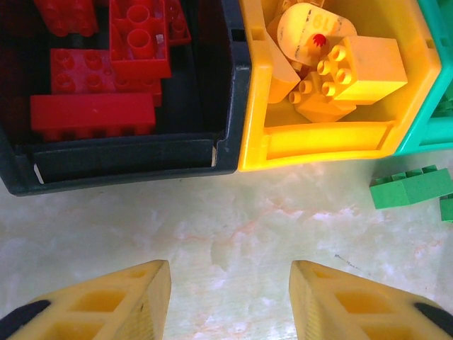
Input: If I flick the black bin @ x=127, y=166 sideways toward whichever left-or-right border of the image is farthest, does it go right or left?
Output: right
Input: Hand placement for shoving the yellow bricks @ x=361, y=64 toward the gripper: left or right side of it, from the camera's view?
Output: right
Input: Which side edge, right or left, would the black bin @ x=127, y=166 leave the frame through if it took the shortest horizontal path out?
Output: left
